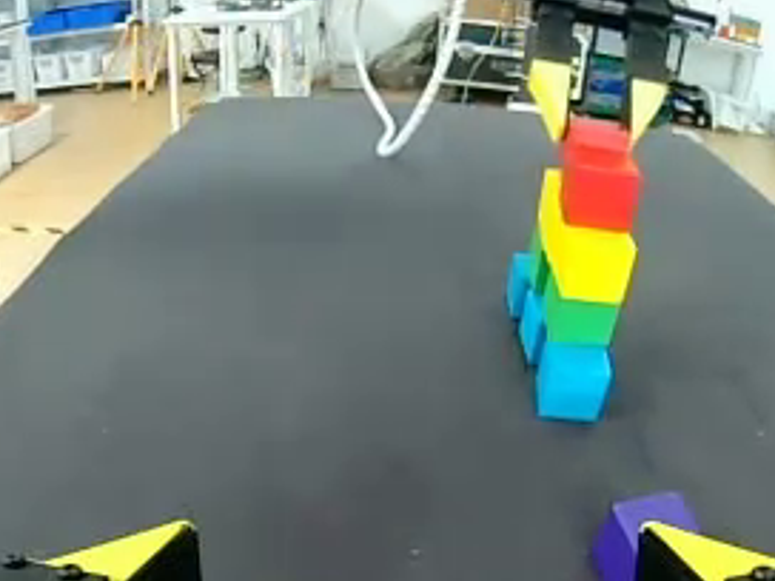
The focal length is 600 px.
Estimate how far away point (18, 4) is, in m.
3.544
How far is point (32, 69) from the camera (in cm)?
382.3
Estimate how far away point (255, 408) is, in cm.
27.7
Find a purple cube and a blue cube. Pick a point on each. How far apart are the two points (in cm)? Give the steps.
Purple cube: pixel (614, 548), depth: about 20.5 cm
Blue cube: pixel (576, 371), depth: about 27.7 cm
Difference across the image: about 6.0 cm
Depth difference = 27.7 - 20.5 = 7.2 cm
Total distance = sqrt(difference across the image^2 + depth difference^2) = sqrt(6.0^2 + 7.2^2) = 9.4 cm
